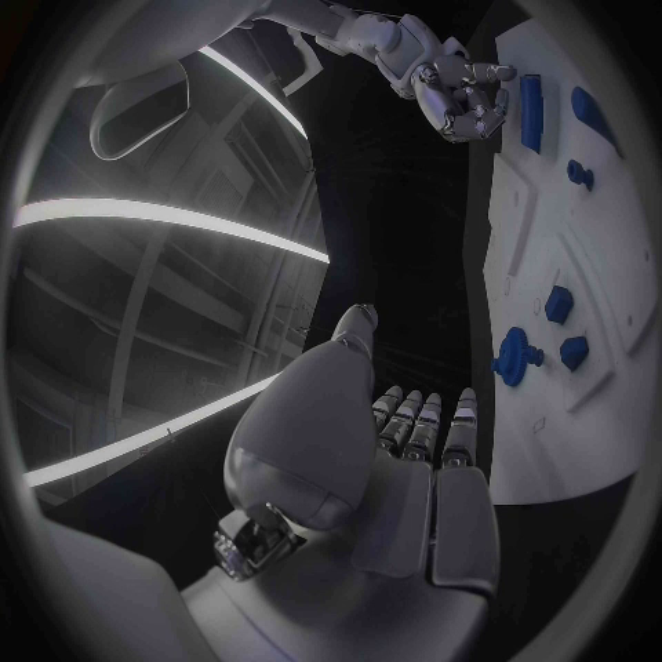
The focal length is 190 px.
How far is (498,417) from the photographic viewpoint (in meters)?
0.177

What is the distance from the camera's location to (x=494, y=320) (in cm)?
23.1
